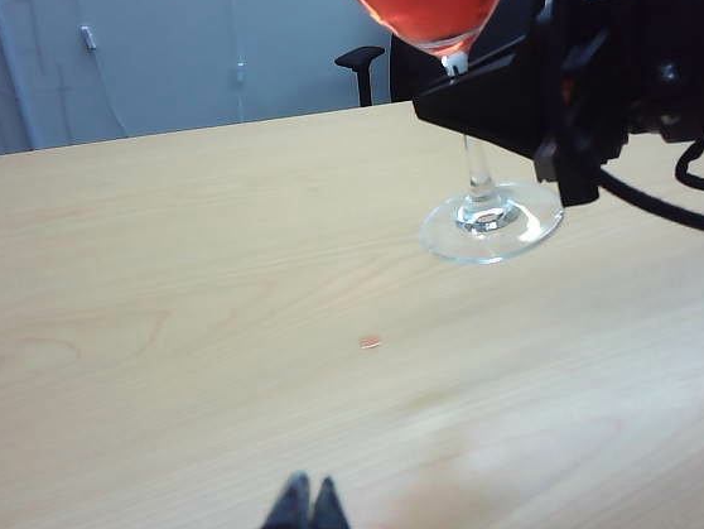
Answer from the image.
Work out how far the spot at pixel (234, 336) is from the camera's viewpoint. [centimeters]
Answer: About 35.9 centimeters.
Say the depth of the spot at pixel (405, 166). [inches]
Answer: The depth is 23.6 inches.
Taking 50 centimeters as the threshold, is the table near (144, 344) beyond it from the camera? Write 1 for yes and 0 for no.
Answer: 0
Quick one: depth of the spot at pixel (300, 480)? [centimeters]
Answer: About 26.8 centimeters.
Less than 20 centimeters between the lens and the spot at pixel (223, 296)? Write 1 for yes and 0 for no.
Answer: 0
